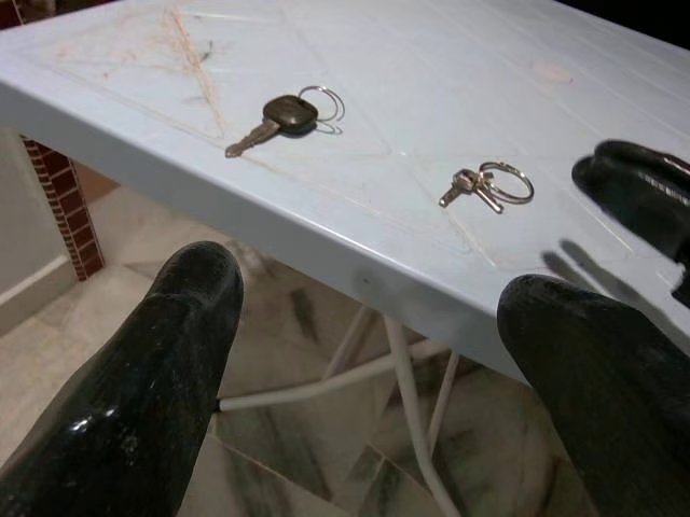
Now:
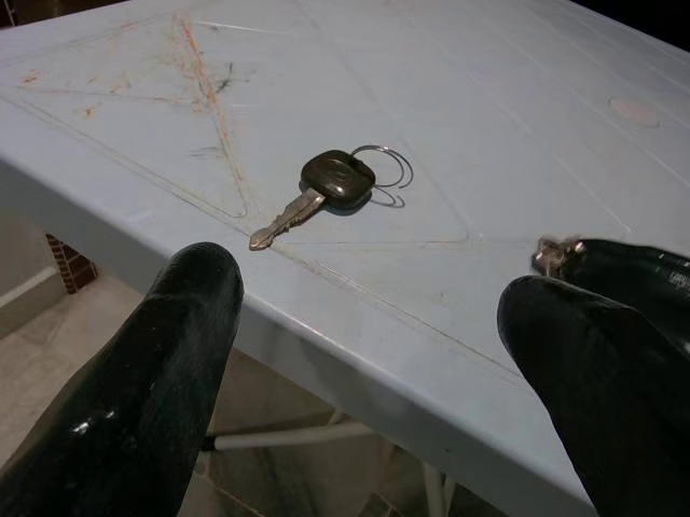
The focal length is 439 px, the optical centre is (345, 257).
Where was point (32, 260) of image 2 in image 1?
[46, 249]
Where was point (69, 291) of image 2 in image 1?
[80, 278]
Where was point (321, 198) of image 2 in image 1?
[277, 126]
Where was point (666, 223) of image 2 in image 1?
[558, 147]
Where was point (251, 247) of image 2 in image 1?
[226, 155]
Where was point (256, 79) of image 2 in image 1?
[230, 52]
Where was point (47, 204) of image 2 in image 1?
[82, 136]
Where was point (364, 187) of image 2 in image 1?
[309, 118]
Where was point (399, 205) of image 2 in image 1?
[337, 132]
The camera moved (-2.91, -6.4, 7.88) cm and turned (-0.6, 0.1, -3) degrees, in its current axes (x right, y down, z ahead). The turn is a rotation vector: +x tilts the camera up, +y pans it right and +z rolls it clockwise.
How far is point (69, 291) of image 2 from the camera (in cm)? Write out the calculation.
Match in image 1: (80, 278)
Lens distortion: small
With the camera's turn undone = (80, 278) rotated by (0.6, -0.1, 3) degrees = (78, 259)
Disparity in y = 259 − 291 = -32 px
Pixels from centre = 259 − 257 = 2 px
Depth = (focal length × move down − pixels from centre × move ahead) ÷ disparity = (439 × (-6.4) − 2 × 7.88) ÷ (-32) = (-2809.6 − 15.76) ÷ (-32) = -2825.36 ÷ (-32) = 88.3 cm
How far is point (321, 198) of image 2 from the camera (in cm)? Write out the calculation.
Match in image 1: (277, 126)
Lens distortion: small
With the camera's turn undone = (277, 126) rotated by (0.6, -0.1, 3) degrees = (283, 118)
Disparity in y = 118 − 198 = -80 px
Pixels from centre = 118 − 257 = -139 px
Depth = (focal length × move down − pixels from centre × move ahead) ÷ disparity = (439 × (-6.4) − (-139) × 7.88) ÷ (-80) = (-2809.6 − (-1095.32)) ÷ (-80) = -1714.28 ÷ (-80) = 21.4 cm
